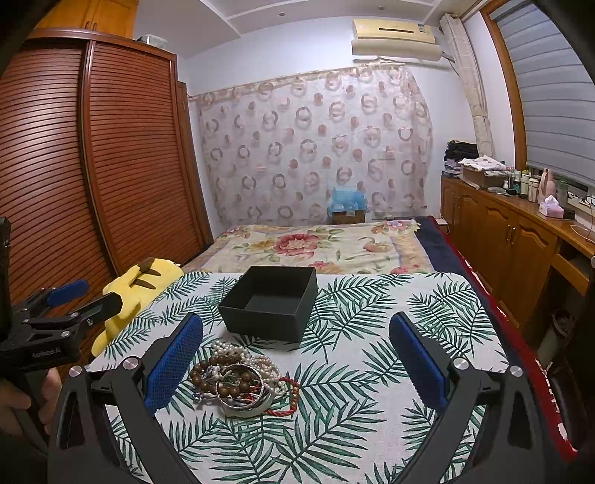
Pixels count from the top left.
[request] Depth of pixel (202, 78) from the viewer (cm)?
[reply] 180.8 centimetres
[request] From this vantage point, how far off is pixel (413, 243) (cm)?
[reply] 116.0 centimetres
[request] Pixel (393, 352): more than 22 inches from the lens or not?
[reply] no
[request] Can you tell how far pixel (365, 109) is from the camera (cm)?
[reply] 174.7 centimetres
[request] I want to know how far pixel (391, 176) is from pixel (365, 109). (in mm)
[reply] 679 millimetres
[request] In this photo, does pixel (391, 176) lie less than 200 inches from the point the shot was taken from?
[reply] yes
